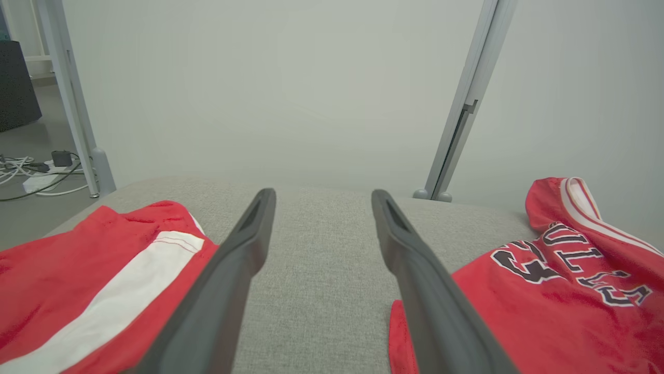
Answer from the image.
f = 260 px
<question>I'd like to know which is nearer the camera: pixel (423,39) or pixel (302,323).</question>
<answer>Pixel (302,323)</answer>
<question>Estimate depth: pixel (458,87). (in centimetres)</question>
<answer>60.6cm</answer>
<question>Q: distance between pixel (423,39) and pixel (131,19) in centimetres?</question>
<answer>68.4cm</answer>
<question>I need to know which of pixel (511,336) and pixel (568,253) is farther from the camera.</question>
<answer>Pixel (568,253)</answer>
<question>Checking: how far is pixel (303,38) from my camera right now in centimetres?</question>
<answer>57.9cm</answer>
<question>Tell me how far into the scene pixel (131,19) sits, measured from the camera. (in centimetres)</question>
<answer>57.5cm</answer>
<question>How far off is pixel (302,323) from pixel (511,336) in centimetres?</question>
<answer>16.7cm</answer>
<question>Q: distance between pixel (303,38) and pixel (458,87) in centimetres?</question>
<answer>38.7cm</answer>
